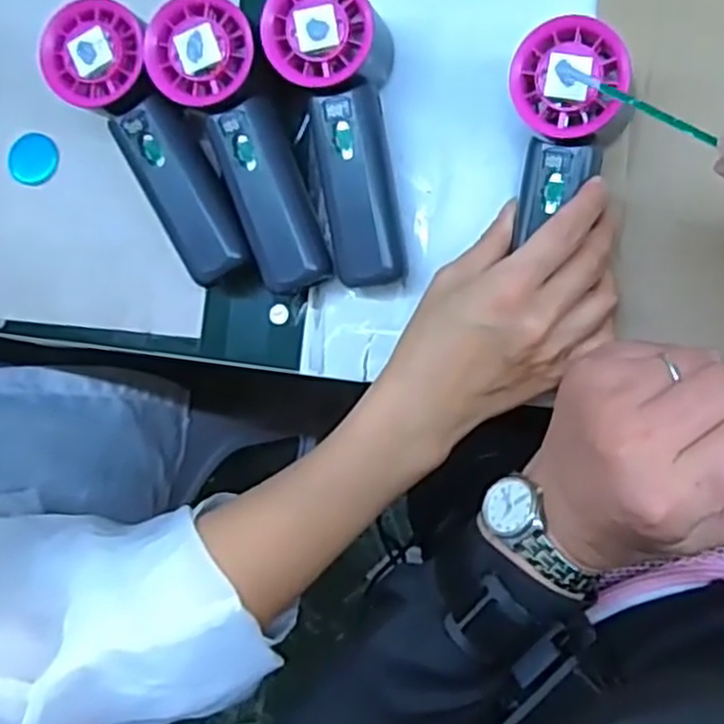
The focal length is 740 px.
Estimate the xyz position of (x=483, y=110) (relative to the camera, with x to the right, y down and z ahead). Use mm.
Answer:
(70, -141, 393)

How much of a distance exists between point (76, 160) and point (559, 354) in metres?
0.311

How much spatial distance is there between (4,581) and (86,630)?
6.7 centimetres

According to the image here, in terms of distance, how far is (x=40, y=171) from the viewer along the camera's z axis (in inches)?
18.72

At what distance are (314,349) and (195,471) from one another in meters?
0.449

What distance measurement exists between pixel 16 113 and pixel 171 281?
0.153 meters

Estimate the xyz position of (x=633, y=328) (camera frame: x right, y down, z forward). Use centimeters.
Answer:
(14.6, -1.9, 37.0)

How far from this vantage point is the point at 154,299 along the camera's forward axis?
1.479 ft

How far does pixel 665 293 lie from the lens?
36.2 centimetres

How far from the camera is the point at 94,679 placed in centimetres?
36.4

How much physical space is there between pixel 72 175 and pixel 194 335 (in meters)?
0.124

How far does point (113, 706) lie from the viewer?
37.0 cm

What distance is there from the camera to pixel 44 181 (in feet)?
1.560

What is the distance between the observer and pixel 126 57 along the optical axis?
40.3cm

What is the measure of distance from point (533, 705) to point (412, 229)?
9.67 inches

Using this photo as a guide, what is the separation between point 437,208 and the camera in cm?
40.1

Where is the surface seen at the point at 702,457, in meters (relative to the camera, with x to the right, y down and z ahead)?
(0.125, 0.034, 0.254)

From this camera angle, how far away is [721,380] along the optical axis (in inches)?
10.42
